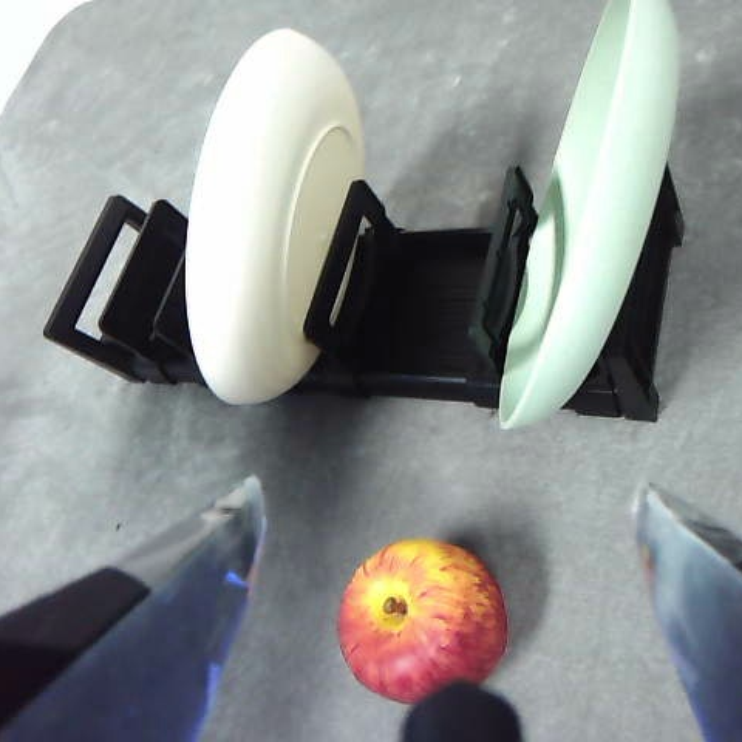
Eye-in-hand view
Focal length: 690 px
the apple or the plate at (282, 147) nearest fingertips ... The apple.
